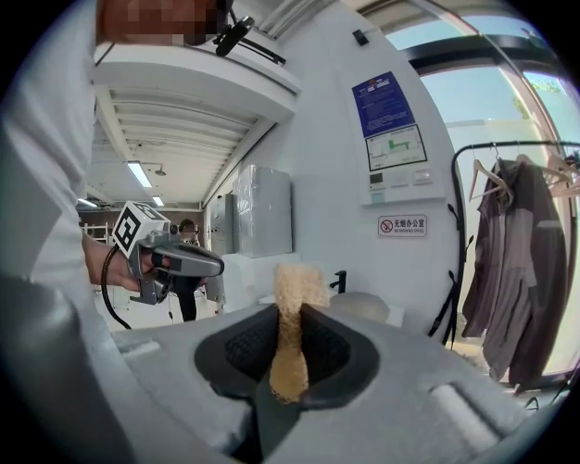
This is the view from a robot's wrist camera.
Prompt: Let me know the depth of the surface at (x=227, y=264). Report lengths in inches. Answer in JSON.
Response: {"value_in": 38.8}

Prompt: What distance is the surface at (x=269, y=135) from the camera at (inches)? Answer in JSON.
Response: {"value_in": 60.4}

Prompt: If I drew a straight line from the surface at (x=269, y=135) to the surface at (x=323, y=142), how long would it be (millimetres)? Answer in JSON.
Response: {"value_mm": 945}

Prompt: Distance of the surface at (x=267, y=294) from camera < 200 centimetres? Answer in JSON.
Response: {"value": true}

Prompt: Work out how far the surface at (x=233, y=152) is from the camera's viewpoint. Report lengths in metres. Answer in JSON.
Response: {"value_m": 2.216}

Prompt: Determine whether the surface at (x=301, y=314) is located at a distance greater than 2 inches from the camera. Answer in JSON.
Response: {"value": true}

